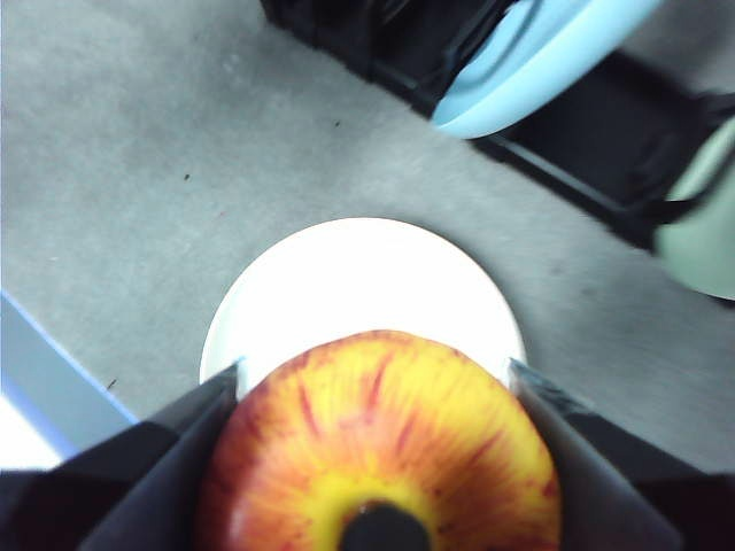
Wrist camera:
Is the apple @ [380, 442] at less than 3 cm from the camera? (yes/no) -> No.
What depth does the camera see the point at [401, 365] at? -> From the lens, the point at [401, 365] is about 8.9 cm away.
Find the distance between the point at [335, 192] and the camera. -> The distance between the lens and the point at [335, 192] is 38.5 cm.
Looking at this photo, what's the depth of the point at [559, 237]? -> The point at [559, 237] lies at roughly 36.0 cm from the camera.
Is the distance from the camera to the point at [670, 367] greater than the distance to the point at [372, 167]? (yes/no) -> No.
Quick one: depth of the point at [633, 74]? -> From the lens, the point at [633, 74] is about 37.1 cm away.
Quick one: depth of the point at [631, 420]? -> The depth of the point at [631, 420] is 32.7 cm.
